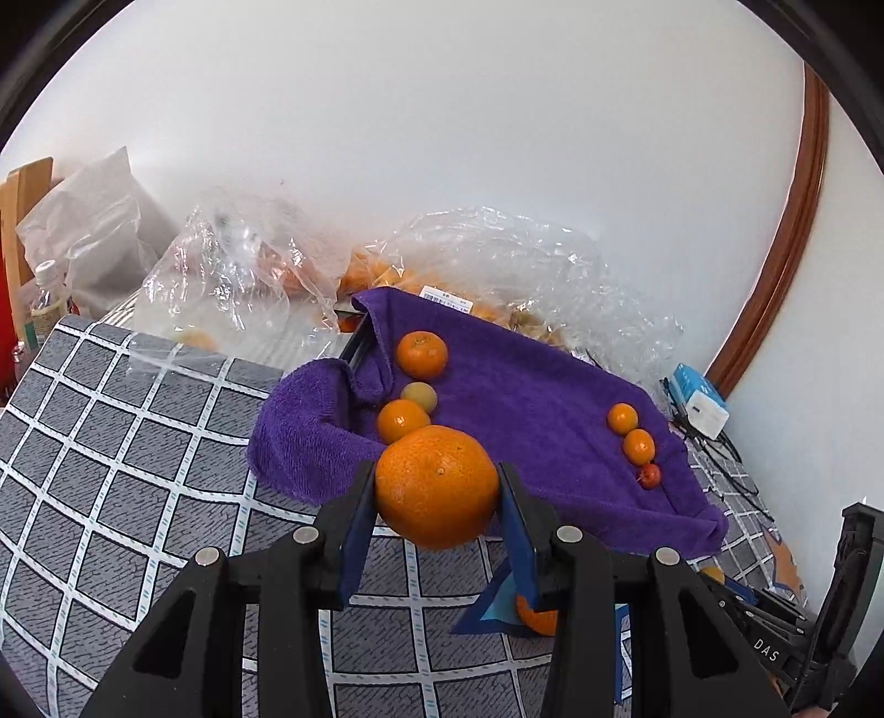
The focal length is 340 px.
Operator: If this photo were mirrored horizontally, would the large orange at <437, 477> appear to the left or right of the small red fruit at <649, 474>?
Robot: Right.
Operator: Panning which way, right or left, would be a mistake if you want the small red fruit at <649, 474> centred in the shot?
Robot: Left.
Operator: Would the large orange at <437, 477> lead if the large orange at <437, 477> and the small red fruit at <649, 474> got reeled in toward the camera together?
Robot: Yes.
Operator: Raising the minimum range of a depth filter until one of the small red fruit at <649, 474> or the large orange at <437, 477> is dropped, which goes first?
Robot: The large orange.
